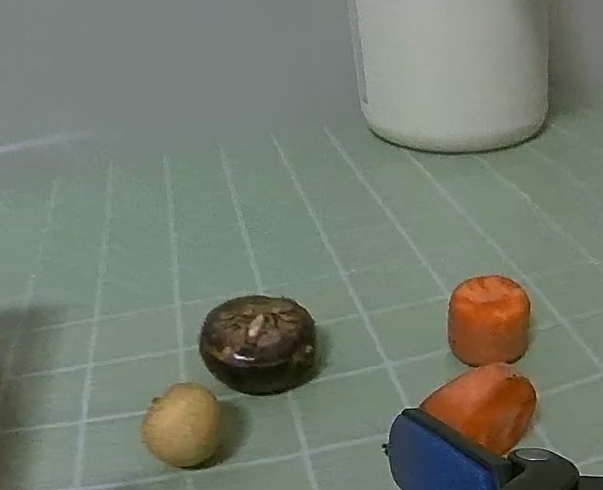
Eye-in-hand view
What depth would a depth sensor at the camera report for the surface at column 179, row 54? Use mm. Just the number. 467
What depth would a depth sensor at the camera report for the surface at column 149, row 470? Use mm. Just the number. 200
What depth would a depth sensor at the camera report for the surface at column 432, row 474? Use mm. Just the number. 117
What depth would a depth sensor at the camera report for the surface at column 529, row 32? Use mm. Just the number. 372
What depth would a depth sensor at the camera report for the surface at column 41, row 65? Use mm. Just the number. 451
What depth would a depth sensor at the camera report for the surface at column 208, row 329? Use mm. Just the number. 231
